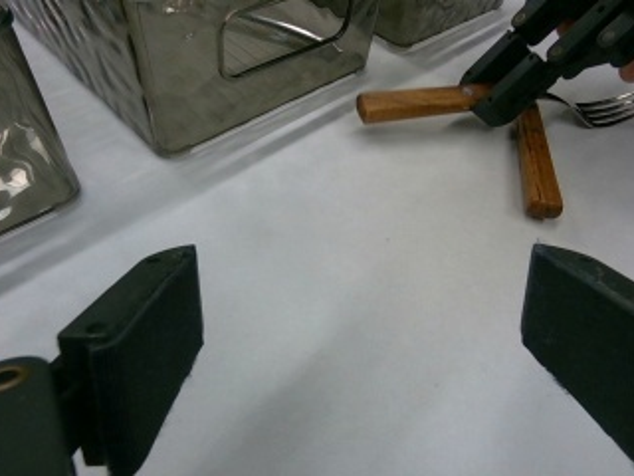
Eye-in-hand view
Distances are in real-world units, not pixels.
direct distance the spot at pixel x=359, y=407–the spot at pixel x=631, y=135 ... 25.5 cm.
distance between the spot at pixel x=381, y=361 and the spot at pixel x=304, y=94 ... 16.0 cm.
depth to the spot at pixel x=631, y=135 ... 26.8 cm.
